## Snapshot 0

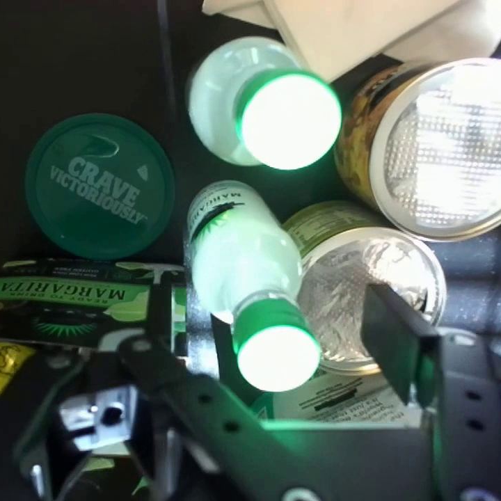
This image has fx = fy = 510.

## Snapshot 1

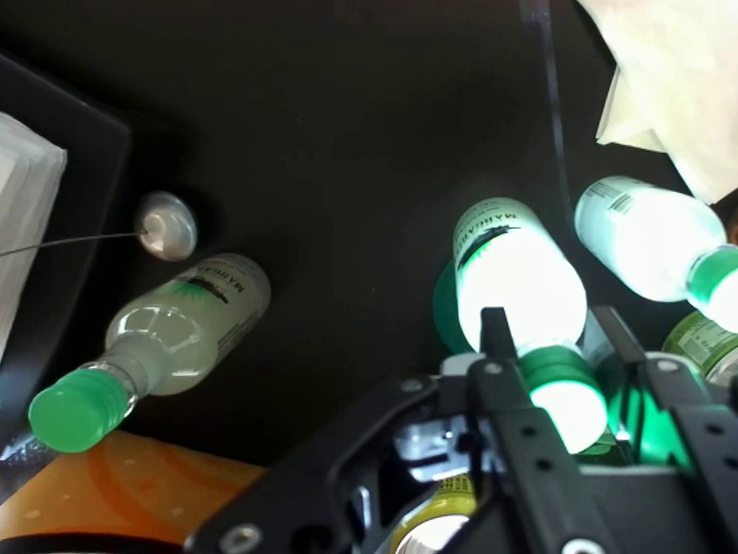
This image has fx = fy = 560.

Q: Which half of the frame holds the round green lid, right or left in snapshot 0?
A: Left
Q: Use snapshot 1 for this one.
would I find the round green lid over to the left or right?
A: Left
